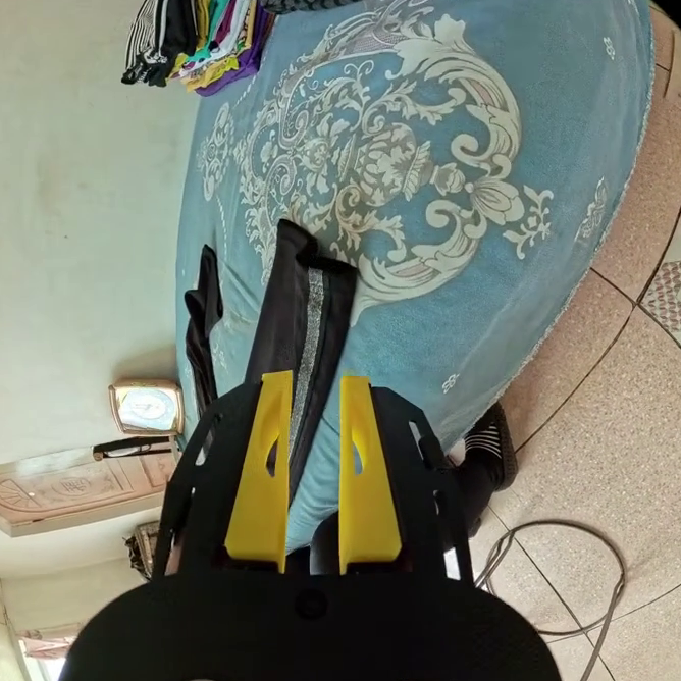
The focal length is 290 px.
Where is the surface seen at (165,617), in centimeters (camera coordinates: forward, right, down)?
(2.9, -3.1, 5.0)

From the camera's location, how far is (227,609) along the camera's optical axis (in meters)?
0.034

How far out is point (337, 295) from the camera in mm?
274

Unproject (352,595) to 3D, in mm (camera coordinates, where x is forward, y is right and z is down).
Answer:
(40, 4, 47)

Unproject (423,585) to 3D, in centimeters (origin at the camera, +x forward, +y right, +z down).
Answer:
(4.3, 1.9, 4.8)

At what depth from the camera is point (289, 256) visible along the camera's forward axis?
1.092 feet

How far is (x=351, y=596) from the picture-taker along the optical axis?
4.0 centimetres

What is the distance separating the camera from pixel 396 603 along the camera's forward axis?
0.039m

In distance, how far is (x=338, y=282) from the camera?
0.888ft

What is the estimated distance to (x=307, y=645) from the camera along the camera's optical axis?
0.030 m

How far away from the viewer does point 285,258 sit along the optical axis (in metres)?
0.336

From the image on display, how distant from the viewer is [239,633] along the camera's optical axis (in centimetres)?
3.0
